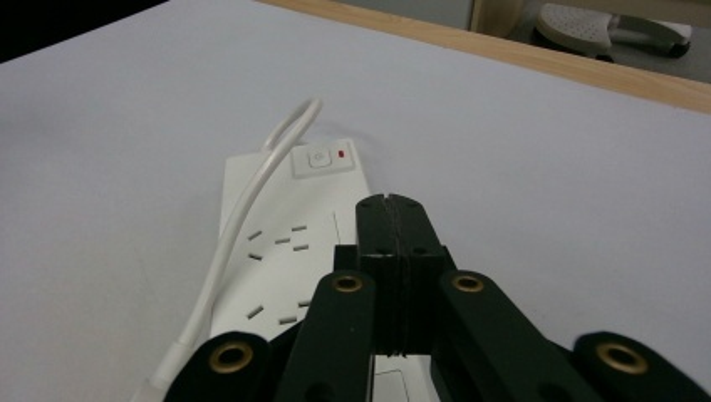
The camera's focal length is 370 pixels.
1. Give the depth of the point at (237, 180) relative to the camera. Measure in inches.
The depth is 8.7 in.
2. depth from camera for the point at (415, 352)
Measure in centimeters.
8.0 cm.
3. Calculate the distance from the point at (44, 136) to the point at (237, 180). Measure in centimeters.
I get 21.1 cm.
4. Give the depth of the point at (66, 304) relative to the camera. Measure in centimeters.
I'd say 19.6 cm.
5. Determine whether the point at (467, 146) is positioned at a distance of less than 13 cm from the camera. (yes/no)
No
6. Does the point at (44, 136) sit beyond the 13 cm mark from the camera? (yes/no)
Yes
